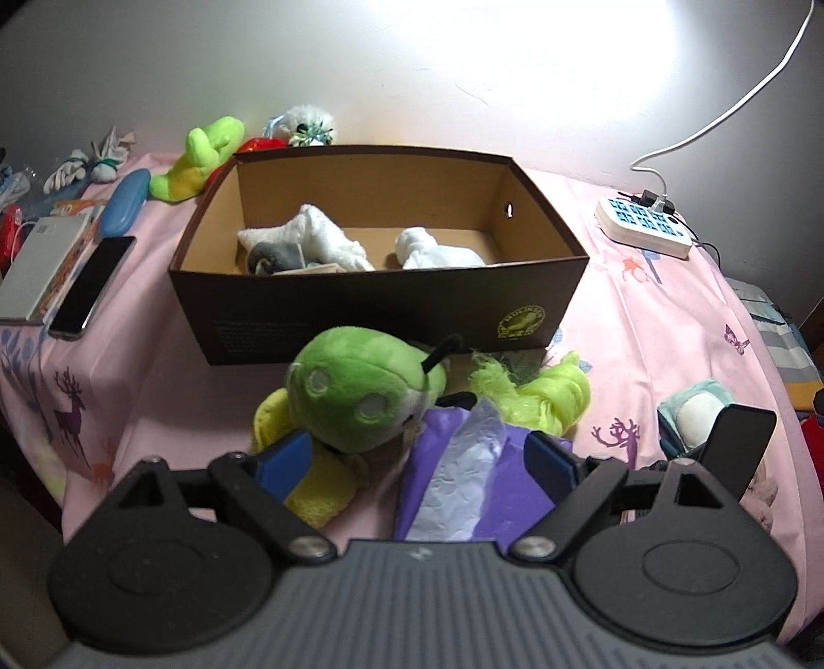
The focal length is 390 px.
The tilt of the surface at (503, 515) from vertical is 80 deg.
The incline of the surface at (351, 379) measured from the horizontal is 25 deg.
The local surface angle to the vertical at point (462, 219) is 3 deg.
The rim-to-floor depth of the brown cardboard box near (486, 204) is 110 millimeters.
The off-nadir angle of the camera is 41 deg.
